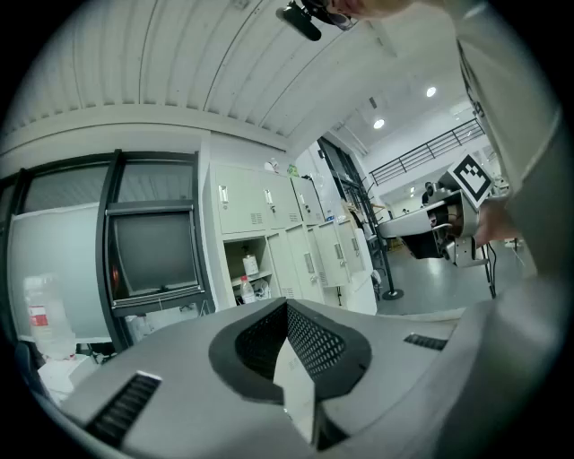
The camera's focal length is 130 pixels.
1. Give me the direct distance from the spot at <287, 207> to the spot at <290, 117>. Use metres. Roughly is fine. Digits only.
1.4
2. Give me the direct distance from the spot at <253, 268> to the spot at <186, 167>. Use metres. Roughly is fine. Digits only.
1.5
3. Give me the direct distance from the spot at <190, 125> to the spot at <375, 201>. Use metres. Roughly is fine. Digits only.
6.7
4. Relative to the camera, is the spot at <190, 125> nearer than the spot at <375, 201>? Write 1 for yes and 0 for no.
1
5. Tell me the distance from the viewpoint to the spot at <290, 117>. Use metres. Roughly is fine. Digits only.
1.5
